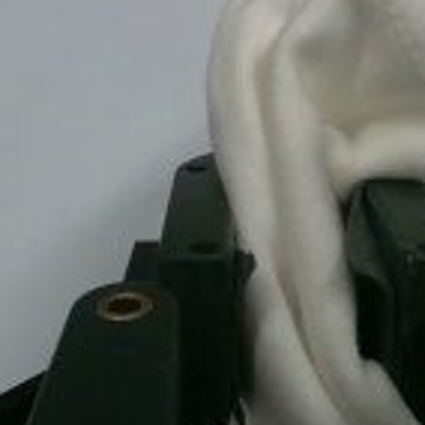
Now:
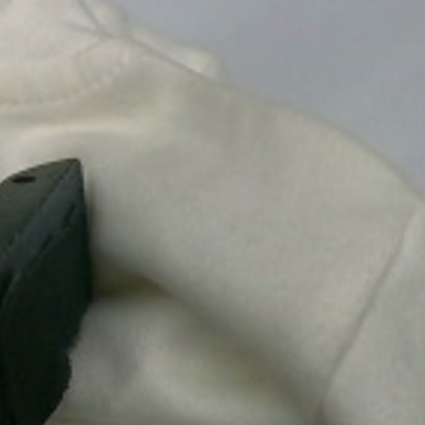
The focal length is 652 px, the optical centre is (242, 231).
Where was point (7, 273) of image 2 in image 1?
on the gripper
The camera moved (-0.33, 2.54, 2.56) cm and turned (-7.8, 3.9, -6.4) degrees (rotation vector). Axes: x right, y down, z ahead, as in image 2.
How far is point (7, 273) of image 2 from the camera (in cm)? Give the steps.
Match in image 1: it moves with the camera, so can't triangulate
Depth by eye ≈ 7.5 cm
